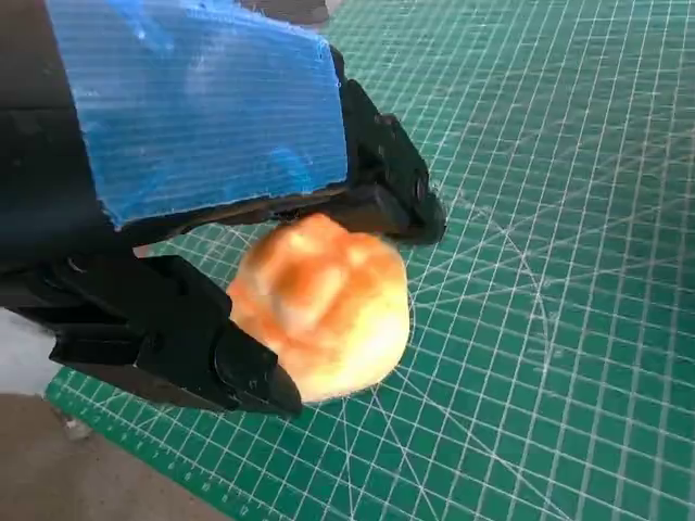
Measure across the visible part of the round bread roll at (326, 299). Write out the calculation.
Actual span ≈ 7.0 cm
Edge pixels: (270, 234), (389, 371)
Apparent span = √((389 − 270)² + (371 − 234)²) = 181 px
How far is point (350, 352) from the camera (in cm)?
14.8
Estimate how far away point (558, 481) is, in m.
0.14
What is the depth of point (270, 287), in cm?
15.5
